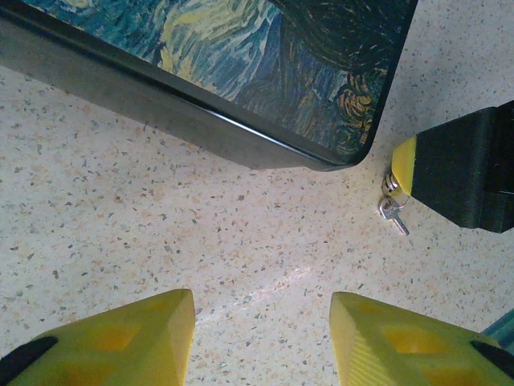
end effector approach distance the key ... 5.3 in
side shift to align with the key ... right: 3.7 in
